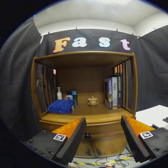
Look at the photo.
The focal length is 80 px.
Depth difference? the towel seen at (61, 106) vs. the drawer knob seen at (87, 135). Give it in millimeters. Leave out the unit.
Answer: 193
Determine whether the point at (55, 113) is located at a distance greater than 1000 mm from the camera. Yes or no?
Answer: No
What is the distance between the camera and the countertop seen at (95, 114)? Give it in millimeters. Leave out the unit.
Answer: 436
